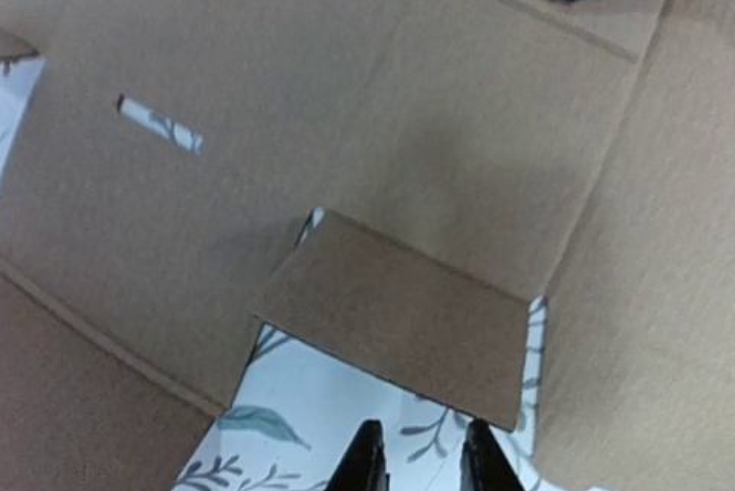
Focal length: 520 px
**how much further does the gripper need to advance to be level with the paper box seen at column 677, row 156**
53 millimeters

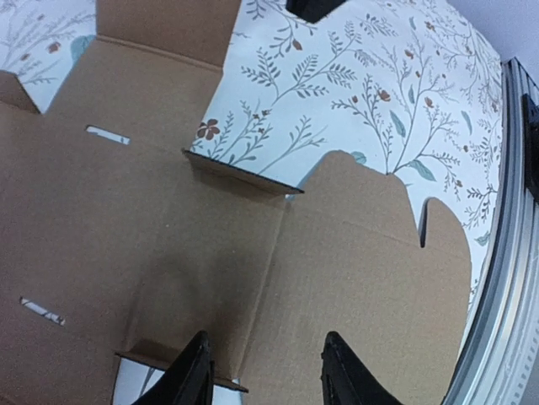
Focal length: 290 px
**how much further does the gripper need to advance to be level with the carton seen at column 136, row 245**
51 millimeters

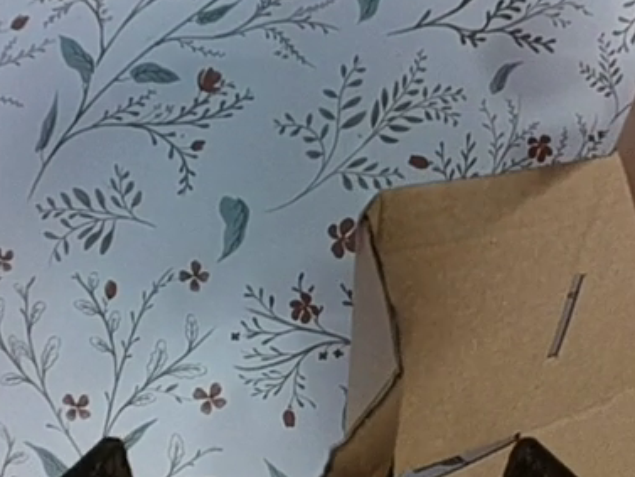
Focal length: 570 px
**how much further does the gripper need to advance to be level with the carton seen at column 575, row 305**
57 millimeters

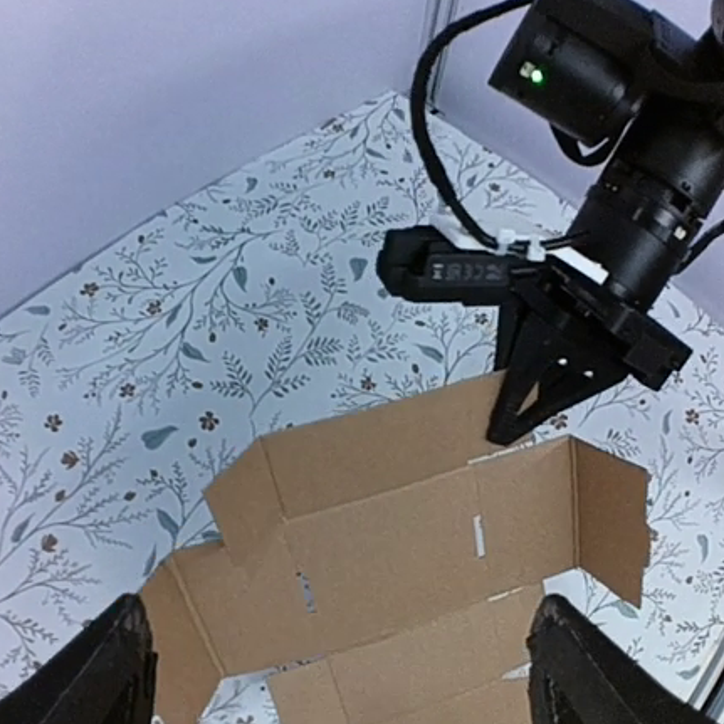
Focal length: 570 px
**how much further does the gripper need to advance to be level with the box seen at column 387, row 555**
160 millimeters

